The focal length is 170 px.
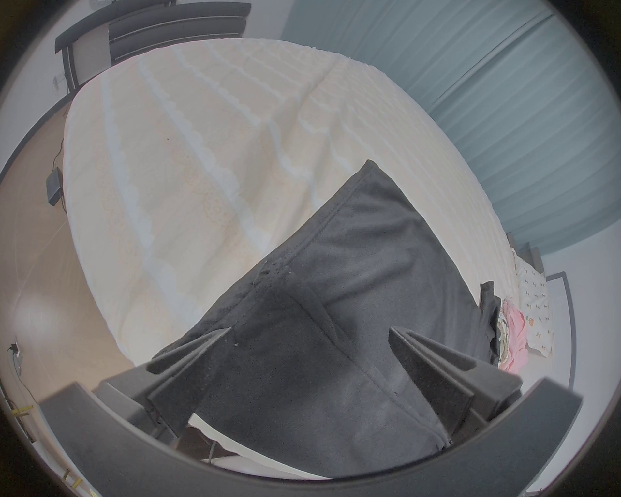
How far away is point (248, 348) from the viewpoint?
9.5 centimetres

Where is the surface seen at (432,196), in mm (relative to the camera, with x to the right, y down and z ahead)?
(247, -106, 291)

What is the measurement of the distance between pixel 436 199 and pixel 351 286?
0.30 meters

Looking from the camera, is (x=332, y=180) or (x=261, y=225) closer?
(x=261, y=225)

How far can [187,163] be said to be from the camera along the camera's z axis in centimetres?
12.3

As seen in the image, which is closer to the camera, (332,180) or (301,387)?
(301,387)

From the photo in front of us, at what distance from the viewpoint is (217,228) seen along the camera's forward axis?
11.6cm

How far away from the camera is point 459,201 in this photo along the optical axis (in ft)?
1.23

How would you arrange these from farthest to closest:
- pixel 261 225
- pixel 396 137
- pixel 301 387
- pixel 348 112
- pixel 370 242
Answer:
pixel 396 137 > pixel 348 112 > pixel 370 242 > pixel 261 225 > pixel 301 387

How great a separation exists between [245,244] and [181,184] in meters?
0.08

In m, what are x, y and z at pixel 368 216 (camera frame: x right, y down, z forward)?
(0.065, -0.036, 0.184)

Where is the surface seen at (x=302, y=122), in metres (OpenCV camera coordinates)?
(-0.011, -0.173, 0.201)

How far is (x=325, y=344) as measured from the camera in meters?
0.12

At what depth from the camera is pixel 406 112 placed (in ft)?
1.53

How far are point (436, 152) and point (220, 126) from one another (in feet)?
2.04

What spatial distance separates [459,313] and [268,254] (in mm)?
315

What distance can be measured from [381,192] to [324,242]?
11.7 cm

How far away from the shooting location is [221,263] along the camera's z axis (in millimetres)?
114

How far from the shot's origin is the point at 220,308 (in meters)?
0.10

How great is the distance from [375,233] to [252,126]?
0.19 metres

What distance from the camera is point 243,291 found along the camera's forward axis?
10.8 cm

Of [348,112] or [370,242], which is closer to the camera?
[370,242]

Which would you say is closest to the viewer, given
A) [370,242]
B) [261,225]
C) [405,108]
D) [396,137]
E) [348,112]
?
[261,225]
